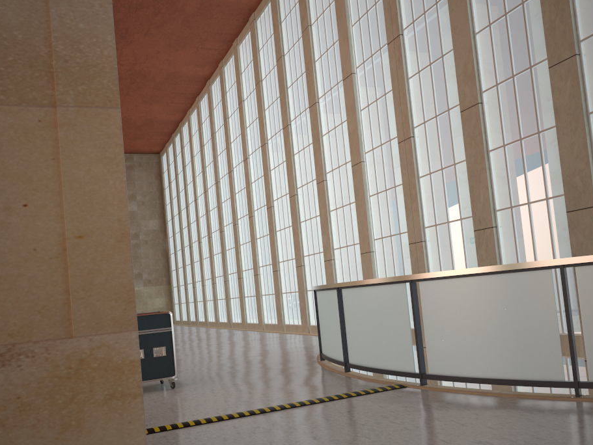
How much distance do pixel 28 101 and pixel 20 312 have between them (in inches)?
73.2

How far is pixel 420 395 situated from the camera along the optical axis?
8195 mm

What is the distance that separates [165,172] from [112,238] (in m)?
55.3

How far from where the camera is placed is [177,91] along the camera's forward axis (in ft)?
142

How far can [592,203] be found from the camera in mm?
12977

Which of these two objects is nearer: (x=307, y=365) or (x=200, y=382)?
(x=200, y=382)

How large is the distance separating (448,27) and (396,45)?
8.61ft

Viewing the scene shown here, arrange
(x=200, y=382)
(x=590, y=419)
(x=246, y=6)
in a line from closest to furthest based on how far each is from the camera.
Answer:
(x=590, y=419)
(x=200, y=382)
(x=246, y=6)

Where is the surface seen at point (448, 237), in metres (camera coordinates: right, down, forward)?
(4.72, 0.46, 17.91)

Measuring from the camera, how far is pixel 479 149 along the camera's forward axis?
53.5 feet

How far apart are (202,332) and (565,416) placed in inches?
1056

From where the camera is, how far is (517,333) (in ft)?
25.1

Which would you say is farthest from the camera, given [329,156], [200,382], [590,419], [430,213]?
[329,156]

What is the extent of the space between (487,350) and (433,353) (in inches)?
38.0

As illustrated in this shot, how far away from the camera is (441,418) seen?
265 inches

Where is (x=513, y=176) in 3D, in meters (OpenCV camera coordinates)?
(5.75, -1.21, 15.37)

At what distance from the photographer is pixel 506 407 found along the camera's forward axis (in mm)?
6969

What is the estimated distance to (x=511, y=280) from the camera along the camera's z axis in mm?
7723

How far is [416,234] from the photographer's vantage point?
19.2 m

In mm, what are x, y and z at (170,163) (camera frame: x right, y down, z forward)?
(-12245, -5683, 56407)

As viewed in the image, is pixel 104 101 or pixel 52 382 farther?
pixel 104 101

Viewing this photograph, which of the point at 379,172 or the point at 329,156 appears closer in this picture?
the point at 379,172

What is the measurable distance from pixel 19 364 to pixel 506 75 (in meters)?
14.3
